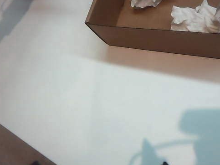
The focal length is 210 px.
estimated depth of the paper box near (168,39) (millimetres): 242
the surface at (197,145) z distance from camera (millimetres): 229
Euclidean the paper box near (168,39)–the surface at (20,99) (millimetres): 304
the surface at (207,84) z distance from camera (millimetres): 244
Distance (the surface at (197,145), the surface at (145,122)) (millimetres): 69
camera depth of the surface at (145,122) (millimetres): 269
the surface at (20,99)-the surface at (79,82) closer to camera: surface at (79,82)
